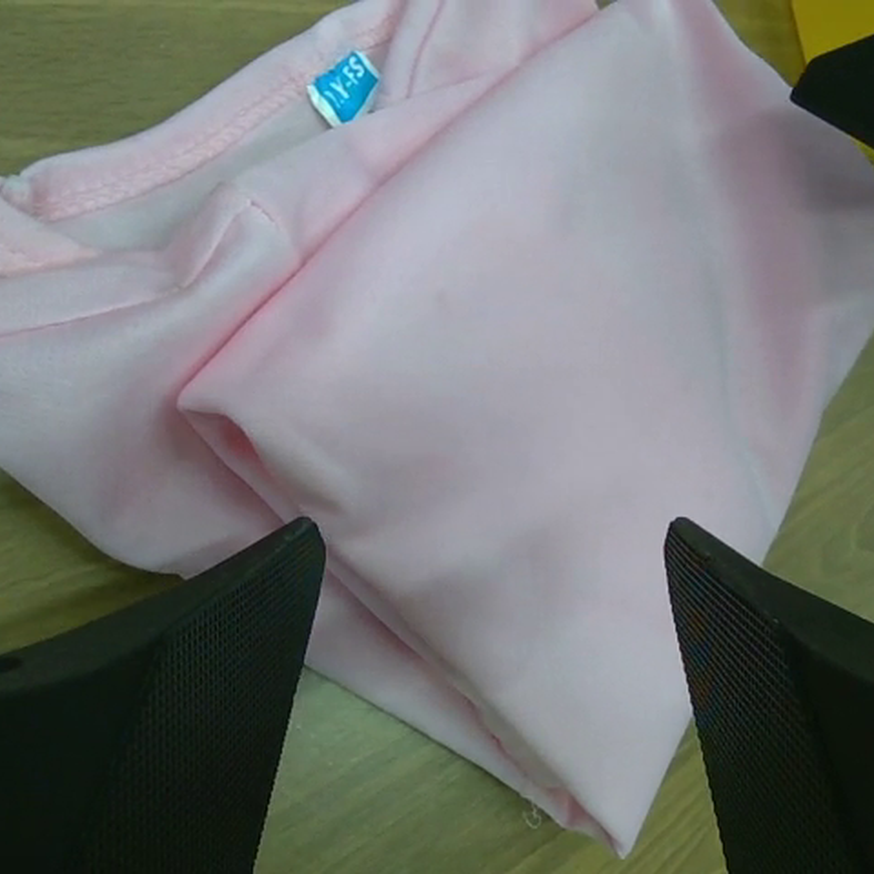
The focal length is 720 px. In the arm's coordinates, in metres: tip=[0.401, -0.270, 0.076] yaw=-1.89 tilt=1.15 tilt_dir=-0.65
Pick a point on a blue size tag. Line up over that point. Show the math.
Blue size tag: pixel (343, 91)
Going straight down, the gripper lands at: (421, 540)
Error right in the picture ≈ -0.017 m
Error up in the picture ≈ 0.126 m
Picture right, in the arm's axes = (cos(yaw), sin(yaw)) = (cos(-1.89), sin(-1.89)) = (-0.314, -0.949)
Picture up, in the arm's axes = (-sin(yaw), cos(yaw)) = (0.949, -0.314)
Move = error right * picture right + error up * picture up = -0.017 * (-0.314, -0.949) + 0.126 * (0.949, -0.314) = (0.125, -0.023) m
New position = tip + move = (0.401, -0.270) + (0.125, -0.023) = (0.526, -0.293) m
Distance to move = sqrt(0.125^2 + (-0.023)^2) = 0.127 m
Lined up to begin with (within 0.02 m)? 0.127 >= 0.02, so no
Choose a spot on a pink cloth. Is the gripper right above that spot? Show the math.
Pink cloth: pixel (505, 323)
Going straight down, the gripper lands at: (421, 540)
Error right in the picture ≈ 0.024 m
Error up in the picture ≈ 0.059 m
Picture right, in the arm's axes = (cos(yaw), sin(yaw)) = (cos(-1.89), sin(-1.89)) = (-0.314, -0.949)
Picture up, in the arm's axes = (-sin(yaw), cos(yaw)) = (0.949, -0.314)
Move = error right * picture right + error up * picture up = 0.024 * (-0.314, -0.949) + 0.059 * (0.949, -0.314) = (0.048, -0.041) m
New position = tip + move = (0.401, -0.270) + (0.048, -0.041) = (0.449, -0.311) m
Distance to move = sqrt(0.048^2 + (-0.041)^2) = 0.063 m
Lined up (within 0.02 m)? 0.063 >= 0.02, so no
